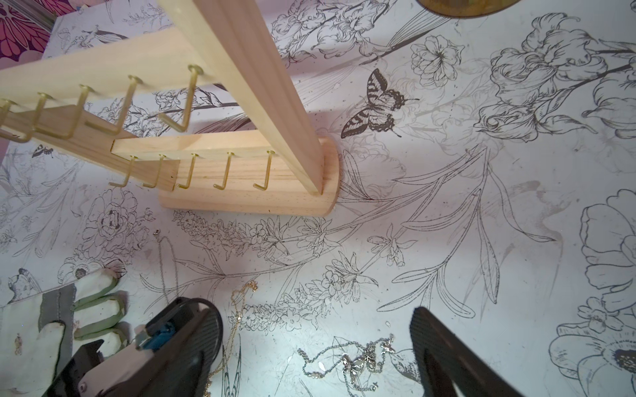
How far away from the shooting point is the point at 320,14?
1.042 ft

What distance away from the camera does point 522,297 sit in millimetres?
190

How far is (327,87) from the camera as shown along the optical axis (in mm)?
288

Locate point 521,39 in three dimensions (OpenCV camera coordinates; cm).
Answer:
(22.0, -15.2, 23.5)

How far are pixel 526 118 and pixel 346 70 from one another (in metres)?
0.195

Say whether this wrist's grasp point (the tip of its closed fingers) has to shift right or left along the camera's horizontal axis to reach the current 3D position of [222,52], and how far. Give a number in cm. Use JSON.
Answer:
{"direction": "left", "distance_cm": 3.5}

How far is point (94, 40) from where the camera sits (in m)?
0.466

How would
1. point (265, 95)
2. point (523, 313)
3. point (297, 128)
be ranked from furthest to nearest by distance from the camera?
point (523, 313)
point (297, 128)
point (265, 95)

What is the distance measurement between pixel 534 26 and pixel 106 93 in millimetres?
385

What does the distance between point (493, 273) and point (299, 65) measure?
313 millimetres

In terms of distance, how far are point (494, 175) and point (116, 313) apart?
46.1 centimetres

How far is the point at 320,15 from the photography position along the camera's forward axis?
0.317m

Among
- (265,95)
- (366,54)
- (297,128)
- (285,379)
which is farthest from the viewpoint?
(366,54)

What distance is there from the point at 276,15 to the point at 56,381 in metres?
0.456

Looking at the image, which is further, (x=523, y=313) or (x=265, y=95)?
(x=523, y=313)

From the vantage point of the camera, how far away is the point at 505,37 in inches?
9.43

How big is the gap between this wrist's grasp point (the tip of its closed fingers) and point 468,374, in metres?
0.054

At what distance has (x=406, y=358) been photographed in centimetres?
20.3

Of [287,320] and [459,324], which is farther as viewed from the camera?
[287,320]

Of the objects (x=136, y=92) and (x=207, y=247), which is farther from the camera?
(x=207, y=247)

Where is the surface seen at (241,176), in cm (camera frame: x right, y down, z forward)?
(-8.8, -2.1, 27.9)

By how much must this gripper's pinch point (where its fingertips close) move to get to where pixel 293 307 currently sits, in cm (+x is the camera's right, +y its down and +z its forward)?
(-2.0, 6.2, 14.4)

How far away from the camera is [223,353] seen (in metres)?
0.249

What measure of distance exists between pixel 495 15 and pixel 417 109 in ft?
0.426

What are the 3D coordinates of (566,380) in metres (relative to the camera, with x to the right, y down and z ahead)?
(0.196, 0.133, 0.172)

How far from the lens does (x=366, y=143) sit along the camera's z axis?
25.7cm

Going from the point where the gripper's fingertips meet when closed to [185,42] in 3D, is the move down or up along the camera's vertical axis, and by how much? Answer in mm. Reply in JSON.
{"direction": "up", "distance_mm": 112}
